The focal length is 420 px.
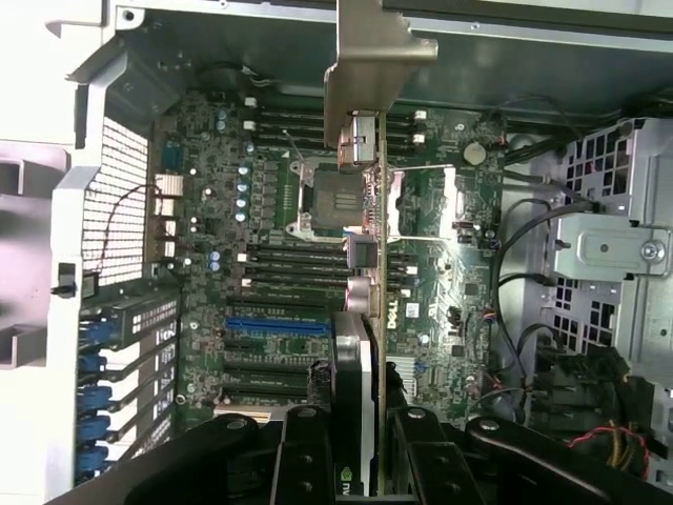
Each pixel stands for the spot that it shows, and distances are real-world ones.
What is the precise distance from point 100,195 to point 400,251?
24.0 cm

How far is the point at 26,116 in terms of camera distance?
383mm

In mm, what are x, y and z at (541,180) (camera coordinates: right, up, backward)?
(195, 73, -391)

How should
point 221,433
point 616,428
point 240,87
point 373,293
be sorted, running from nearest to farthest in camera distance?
point 221,433 < point 373,293 < point 616,428 < point 240,87

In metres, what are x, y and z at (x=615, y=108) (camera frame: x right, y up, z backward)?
(0.237, 0.126, -0.347)

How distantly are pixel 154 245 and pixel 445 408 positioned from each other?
11.81 inches

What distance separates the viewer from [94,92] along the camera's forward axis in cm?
23.4

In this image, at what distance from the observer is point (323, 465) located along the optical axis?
8.1 cm

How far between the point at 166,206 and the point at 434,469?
0.318m

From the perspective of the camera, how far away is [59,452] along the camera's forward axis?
228 mm

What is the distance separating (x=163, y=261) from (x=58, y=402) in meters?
0.156

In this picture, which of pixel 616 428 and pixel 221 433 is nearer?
pixel 221 433

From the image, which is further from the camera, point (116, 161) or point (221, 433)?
point (116, 161)

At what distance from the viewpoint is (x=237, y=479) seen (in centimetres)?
9.5

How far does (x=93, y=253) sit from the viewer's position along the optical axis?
24.2cm

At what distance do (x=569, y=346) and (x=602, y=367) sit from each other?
0.233ft

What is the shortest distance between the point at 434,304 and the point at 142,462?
32.4 centimetres

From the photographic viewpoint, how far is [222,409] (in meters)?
0.372

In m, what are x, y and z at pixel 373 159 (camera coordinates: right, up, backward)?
(0.012, 0.030, -0.129)

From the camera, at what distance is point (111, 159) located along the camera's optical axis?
0.272 m

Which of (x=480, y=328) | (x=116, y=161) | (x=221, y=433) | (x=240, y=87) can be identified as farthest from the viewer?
(x=480, y=328)

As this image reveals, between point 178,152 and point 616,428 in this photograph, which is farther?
point 178,152

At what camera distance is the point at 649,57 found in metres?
0.240
